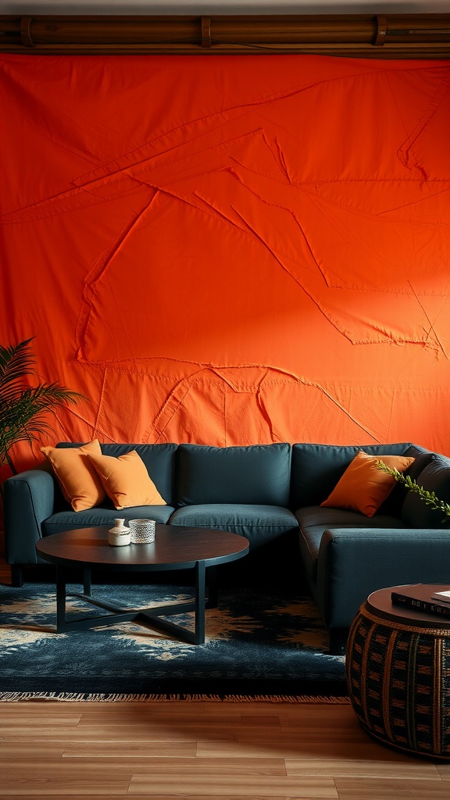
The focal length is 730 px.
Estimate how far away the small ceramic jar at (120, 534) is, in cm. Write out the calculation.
Edge pixels: (119, 518), (119, 547)
Physical span ~ 12.1 cm
Span in pixels = 547 - 518 = 29 px
Distance from the camera = focal length * physical span / span in pixels = 730 * 12.1 / 29 = 304.6 cm
